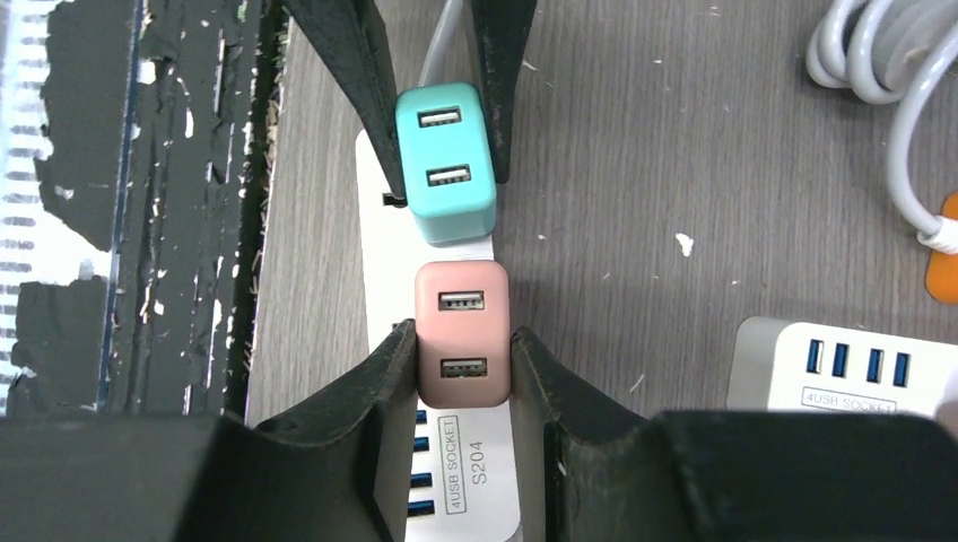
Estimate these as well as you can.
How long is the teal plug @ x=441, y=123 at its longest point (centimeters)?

4.7cm

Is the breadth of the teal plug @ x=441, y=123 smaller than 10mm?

no

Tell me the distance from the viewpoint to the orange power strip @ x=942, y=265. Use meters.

0.201m

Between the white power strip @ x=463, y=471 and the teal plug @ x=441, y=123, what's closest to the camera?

the teal plug

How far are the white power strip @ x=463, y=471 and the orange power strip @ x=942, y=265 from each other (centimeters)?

21.3cm

